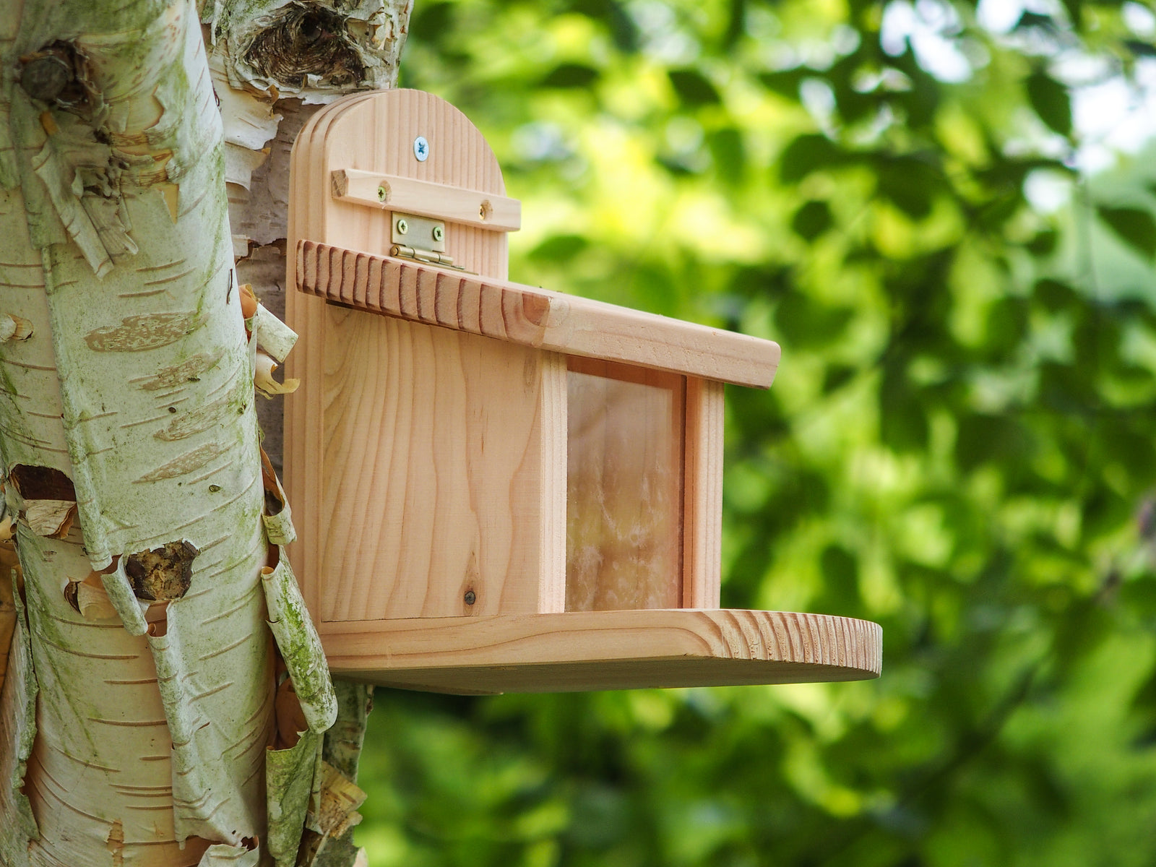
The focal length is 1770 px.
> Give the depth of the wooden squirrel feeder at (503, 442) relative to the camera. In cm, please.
69.3 cm
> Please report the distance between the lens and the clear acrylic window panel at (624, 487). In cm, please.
74.2 cm
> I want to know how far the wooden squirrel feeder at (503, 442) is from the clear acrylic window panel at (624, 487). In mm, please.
72 mm
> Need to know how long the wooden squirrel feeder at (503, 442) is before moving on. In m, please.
0.267 m
